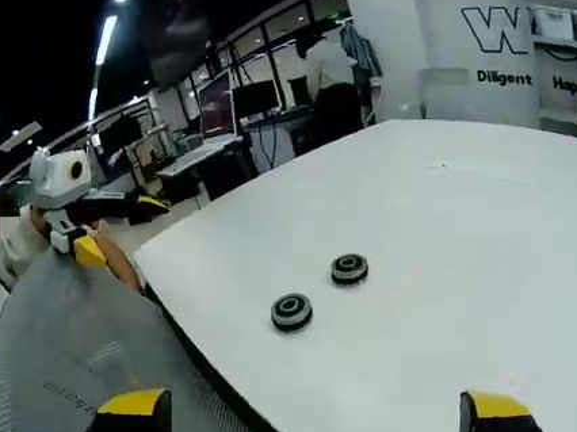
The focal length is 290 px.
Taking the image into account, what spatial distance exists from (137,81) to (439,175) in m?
5.727

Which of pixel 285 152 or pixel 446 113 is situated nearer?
pixel 446 113

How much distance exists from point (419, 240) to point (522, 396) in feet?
0.905

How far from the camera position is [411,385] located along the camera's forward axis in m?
0.196

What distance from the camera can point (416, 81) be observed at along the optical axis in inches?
85.40

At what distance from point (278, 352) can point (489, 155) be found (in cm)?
86.0

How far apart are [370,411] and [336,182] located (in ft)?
1.927

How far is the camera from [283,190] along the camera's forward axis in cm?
75.3

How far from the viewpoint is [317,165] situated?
2.961 ft

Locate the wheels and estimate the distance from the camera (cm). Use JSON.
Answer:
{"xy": [290, 312], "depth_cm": 29.7}

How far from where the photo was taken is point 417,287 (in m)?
0.306

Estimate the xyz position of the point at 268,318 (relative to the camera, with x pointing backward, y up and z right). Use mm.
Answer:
(-321, -120, -24)

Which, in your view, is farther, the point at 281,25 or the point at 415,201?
the point at 281,25

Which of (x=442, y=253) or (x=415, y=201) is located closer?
(x=442, y=253)

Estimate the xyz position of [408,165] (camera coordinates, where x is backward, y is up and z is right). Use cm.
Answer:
(-73.3, 14.6, 32.4)

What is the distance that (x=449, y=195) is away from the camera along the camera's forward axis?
51.4 centimetres

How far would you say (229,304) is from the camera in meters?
0.365

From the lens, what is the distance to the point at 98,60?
9.386 ft
